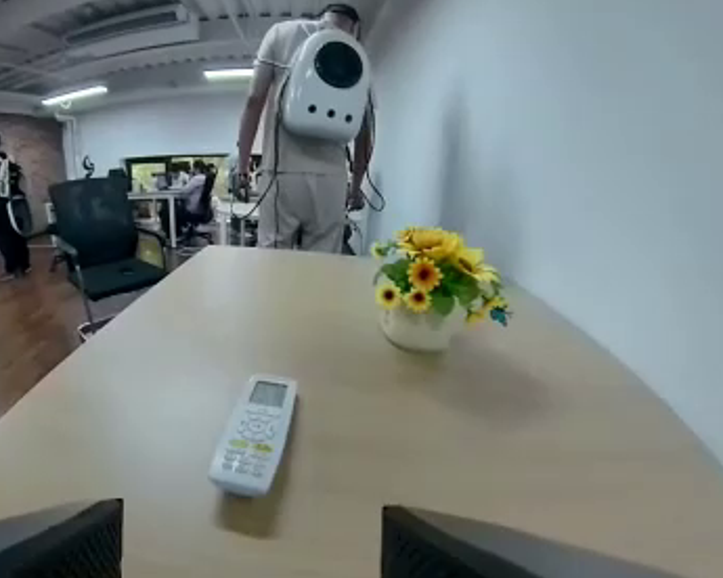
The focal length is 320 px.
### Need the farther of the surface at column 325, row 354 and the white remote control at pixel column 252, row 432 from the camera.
the surface at column 325, row 354

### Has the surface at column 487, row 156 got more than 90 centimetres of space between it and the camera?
yes

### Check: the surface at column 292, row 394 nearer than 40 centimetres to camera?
yes

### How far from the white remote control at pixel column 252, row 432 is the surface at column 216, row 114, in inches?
about 222.5 inches

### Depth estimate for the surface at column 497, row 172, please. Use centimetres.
about 121.2 centimetres

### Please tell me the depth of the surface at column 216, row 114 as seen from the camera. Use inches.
about 179.2 inches

